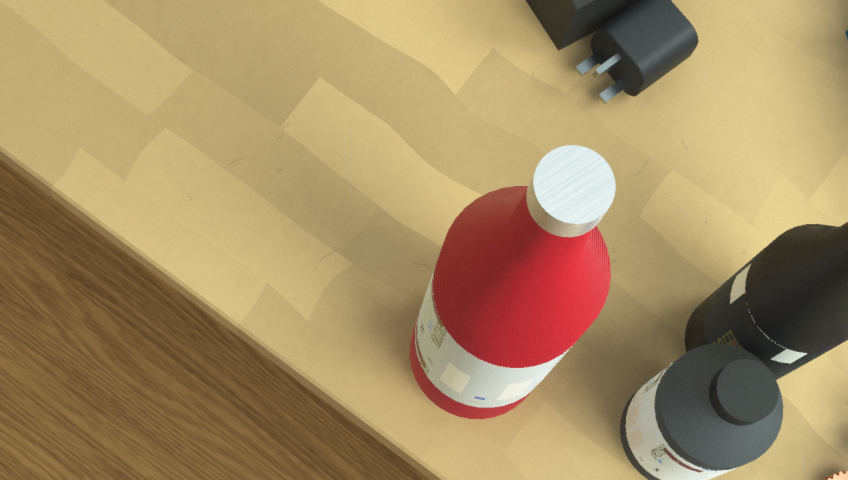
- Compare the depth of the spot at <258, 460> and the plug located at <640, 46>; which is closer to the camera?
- The plug located at <640, 46>.
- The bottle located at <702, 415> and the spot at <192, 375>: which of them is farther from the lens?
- The spot at <192, 375>.
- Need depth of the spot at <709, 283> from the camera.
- Approx. 809 millimeters.
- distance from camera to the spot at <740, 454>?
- Approx. 679 millimeters.
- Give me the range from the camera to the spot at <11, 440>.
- Approx. 1428 millimeters.
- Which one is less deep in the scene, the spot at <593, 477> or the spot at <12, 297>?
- The spot at <593, 477>.
